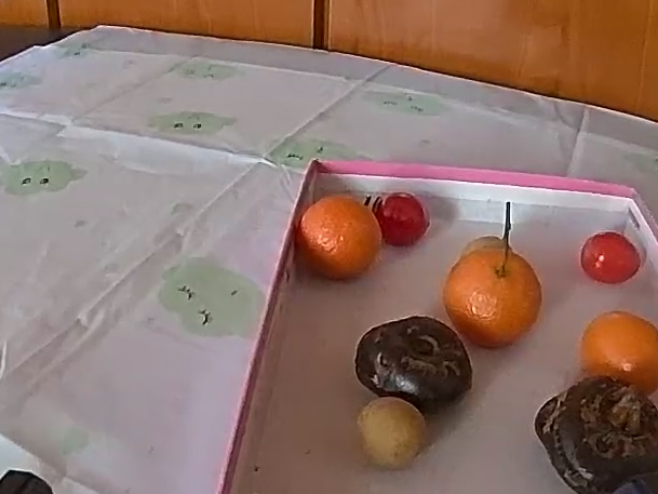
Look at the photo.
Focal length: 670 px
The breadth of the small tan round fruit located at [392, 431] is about 2 cm.
